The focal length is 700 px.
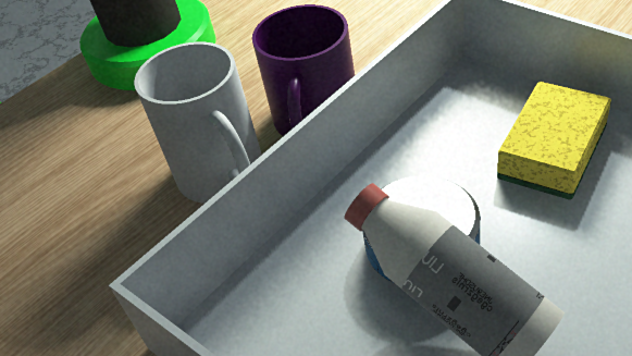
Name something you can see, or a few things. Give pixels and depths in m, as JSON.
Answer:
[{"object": "bottle", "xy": [456, 280], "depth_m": 0.411}, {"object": "sponge", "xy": [553, 139], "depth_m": 0.535}, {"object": "mug", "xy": [305, 72], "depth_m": 0.570}]

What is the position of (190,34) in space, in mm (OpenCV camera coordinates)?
(-123, -142, 712)

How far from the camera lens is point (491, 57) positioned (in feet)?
2.145

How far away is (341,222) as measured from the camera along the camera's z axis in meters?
0.550

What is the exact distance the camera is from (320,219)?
1.822ft

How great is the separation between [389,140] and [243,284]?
0.599 feet

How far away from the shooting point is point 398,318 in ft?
1.573

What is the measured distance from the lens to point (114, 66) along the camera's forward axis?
697 mm

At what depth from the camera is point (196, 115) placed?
1.724ft

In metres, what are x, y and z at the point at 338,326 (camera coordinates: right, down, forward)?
(0.016, 0.102, 0.483)

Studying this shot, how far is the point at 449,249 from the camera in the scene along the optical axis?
417 millimetres

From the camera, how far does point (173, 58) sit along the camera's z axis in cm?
57.3
